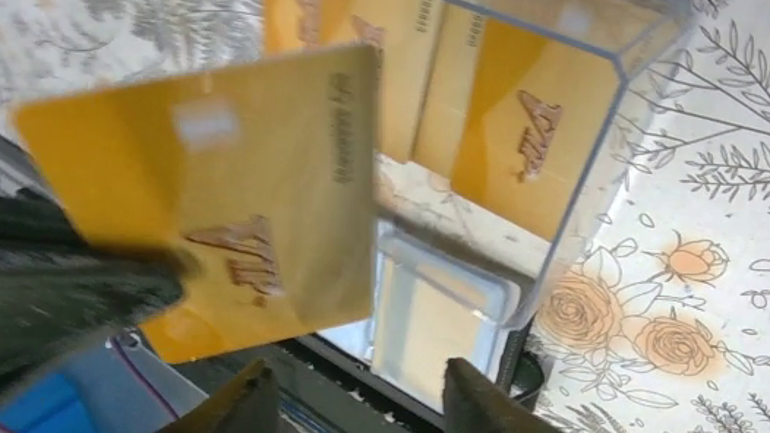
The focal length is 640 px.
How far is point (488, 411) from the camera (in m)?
0.104
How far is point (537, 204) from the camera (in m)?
0.231
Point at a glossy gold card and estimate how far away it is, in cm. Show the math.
Position in the image: (212, 163)
Endpoints: (84, 236), (372, 182)
Size in pixels = √((372 - 84)² + (236 - 182)²) = 293 px
Actual size ≈ 5.5 cm
Distance = focal length × actual size / size in pixels = 640 × 5.5 / 293 = 12.0 cm
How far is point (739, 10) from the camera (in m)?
0.176
